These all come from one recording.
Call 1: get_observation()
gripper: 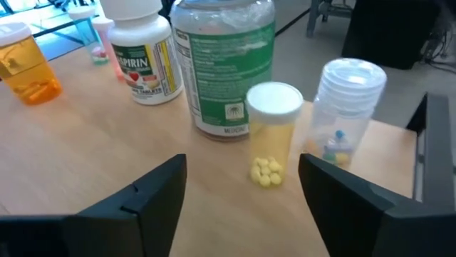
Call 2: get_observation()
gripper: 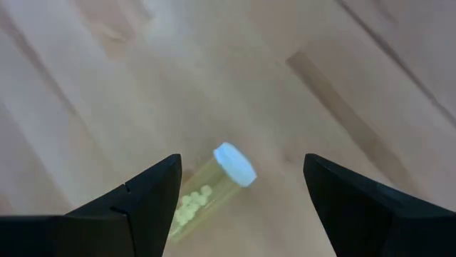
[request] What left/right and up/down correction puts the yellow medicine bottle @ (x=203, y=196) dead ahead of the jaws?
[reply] 2.5 cm left, 3.8 cm down
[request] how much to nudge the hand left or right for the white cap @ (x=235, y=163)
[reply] 0.5 cm left
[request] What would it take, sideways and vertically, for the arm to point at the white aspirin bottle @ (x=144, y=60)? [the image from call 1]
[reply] 7.6 cm left, 4.0 cm up
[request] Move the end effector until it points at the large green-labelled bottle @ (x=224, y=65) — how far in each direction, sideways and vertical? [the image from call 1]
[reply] 1.1 cm left, 4.2 cm up
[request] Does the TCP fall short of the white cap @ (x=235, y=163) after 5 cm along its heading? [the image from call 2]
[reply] no
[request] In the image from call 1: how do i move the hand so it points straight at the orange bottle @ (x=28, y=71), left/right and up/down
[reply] 19.3 cm left, 2.8 cm up
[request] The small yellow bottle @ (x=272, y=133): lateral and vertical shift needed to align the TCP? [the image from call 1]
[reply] 1.3 cm right, 1.1 cm up
